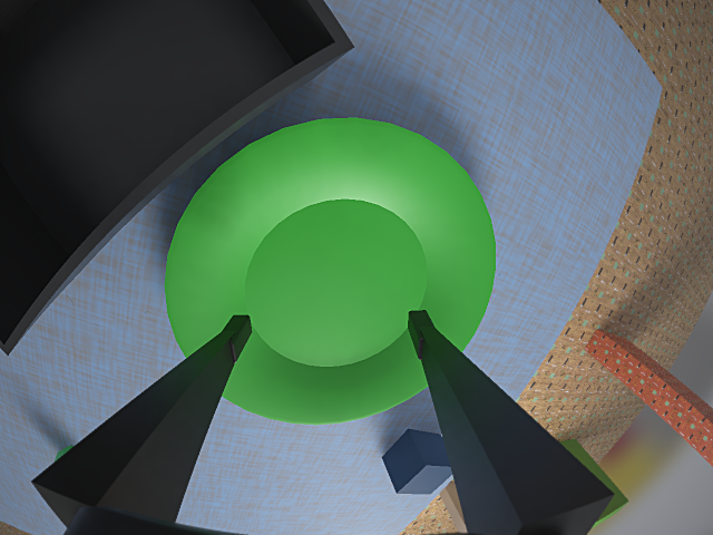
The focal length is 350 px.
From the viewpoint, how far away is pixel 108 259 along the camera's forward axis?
0.142 m

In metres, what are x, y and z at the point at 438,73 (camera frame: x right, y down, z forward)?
(0.040, -0.094, 0.149)

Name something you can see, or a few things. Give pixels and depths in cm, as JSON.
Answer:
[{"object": "bin", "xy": [126, 116], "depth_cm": 11.8}, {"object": "plate", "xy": [331, 265], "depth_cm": 17.1}, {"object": "cube", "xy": [418, 463], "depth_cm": 22.1}]

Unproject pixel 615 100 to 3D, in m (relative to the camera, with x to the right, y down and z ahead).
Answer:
(0.182, -0.117, 0.180)

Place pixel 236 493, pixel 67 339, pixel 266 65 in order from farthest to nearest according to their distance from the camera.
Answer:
1. pixel 236 493
2. pixel 67 339
3. pixel 266 65

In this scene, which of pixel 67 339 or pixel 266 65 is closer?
pixel 266 65

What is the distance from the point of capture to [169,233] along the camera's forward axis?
14.7 centimetres

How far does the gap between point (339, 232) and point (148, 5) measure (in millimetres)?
139

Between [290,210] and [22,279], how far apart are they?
124 millimetres

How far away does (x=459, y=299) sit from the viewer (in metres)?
0.191

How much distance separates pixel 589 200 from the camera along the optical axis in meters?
0.206

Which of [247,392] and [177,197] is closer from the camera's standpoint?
[177,197]

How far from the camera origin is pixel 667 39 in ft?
3.598

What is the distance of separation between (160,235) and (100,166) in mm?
44

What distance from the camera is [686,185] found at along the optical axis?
5.116 feet

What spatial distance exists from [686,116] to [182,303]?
8.587ft

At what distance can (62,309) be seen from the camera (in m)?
0.143

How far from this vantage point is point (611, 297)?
167.5cm
